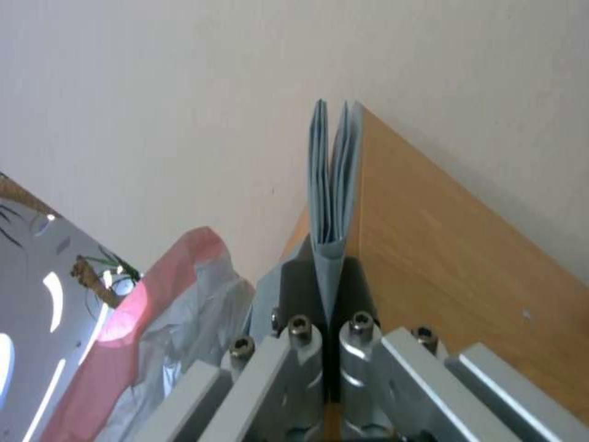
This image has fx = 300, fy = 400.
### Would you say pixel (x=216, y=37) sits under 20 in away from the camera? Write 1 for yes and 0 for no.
1

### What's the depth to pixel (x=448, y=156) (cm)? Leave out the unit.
39.7

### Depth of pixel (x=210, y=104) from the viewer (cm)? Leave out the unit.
43.3

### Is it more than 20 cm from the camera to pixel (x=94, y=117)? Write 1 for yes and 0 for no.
1

